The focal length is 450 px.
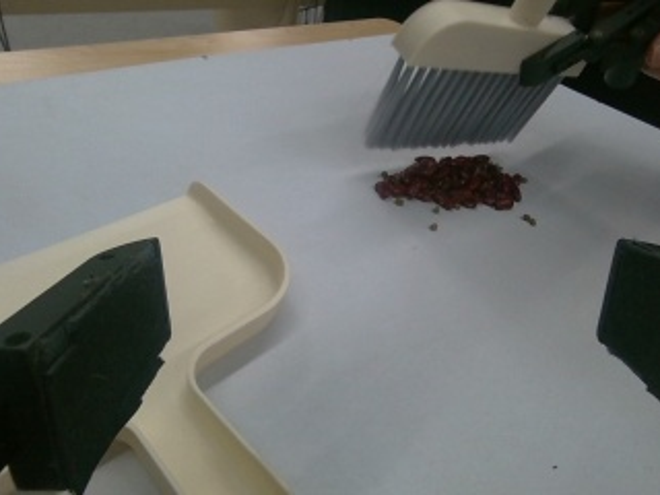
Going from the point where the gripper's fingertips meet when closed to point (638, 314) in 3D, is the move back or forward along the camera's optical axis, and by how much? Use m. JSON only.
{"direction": "back", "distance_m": 0.032}

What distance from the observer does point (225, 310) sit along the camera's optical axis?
208 millimetres

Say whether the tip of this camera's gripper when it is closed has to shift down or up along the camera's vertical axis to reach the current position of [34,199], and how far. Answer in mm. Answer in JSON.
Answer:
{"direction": "up", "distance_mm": 28}

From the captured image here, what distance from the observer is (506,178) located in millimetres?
349

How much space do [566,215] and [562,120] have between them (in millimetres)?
200

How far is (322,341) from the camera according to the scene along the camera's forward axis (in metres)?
0.209

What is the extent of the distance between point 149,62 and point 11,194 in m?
0.240

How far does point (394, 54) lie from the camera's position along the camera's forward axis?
0.539 m

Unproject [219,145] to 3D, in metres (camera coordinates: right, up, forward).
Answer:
(-0.077, 0.071, 0.315)

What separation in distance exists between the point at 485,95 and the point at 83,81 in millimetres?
300

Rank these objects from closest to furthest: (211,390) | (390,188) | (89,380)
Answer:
(89,380), (211,390), (390,188)

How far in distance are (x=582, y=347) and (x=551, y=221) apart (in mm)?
115

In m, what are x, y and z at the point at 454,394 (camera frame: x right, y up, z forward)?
(0.056, -0.066, 0.200)

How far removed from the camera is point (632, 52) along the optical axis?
0.277 meters

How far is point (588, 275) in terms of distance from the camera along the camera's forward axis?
284 millimetres

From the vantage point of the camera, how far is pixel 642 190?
38.8 centimetres

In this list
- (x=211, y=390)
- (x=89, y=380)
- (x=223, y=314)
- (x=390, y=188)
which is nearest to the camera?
(x=89, y=380)

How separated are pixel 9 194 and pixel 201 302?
127 millimetres

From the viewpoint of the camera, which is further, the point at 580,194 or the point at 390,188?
the point at 580,194

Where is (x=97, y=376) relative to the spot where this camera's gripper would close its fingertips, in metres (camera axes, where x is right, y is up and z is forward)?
(-0.046, -0.017, -0.045)

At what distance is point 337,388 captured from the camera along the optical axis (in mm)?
192

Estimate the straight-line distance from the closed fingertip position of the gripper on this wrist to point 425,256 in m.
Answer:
0.162

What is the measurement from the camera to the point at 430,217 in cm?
29.8

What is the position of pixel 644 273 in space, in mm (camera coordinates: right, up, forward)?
(56, -5, 78)

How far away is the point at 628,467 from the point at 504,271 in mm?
117

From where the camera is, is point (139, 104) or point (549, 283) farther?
point (139, 104)

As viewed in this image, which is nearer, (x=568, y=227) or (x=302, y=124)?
(x=568, y=227)
